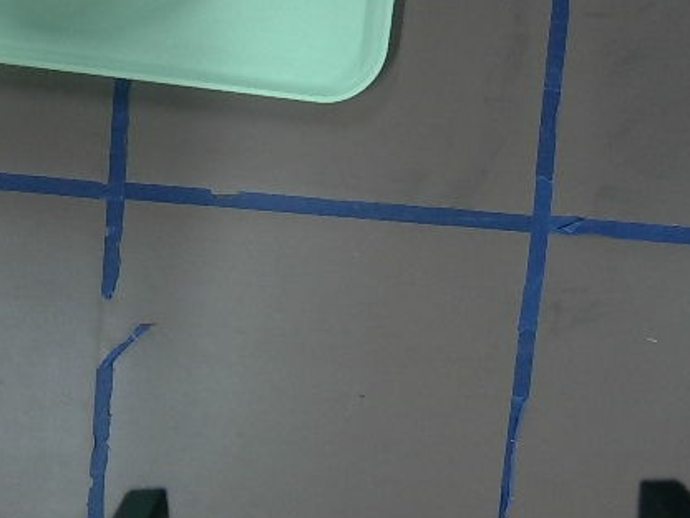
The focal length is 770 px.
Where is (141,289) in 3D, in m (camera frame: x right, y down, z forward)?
(-0.116, 0.017, 0.442)

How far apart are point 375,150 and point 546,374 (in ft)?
0.530

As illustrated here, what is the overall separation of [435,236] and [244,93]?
0.440ft

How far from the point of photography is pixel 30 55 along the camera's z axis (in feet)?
1.391

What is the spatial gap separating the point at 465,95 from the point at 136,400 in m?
0.257

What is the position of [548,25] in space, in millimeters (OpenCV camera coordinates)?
(113, -129, 422)

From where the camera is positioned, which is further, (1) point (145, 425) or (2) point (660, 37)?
(1) point (145, 425)

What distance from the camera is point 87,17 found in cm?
42.2

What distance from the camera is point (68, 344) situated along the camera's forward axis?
44.6 centimetres

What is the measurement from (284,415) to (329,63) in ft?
0.664

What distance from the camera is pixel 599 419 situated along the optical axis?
0.449 meters

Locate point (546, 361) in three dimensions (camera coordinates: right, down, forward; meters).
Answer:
(0.116, 0.058, 0.445)

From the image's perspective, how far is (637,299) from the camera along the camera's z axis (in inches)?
17.35

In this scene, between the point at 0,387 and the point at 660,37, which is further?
the point at 0,387

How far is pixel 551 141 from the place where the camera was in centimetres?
43.0

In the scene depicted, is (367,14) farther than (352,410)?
No

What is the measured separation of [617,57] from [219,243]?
0.246 metres

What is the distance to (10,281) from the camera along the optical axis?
0.442m

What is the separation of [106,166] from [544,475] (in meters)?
0.308

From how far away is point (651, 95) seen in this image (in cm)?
42.6

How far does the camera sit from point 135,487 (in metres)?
0.456
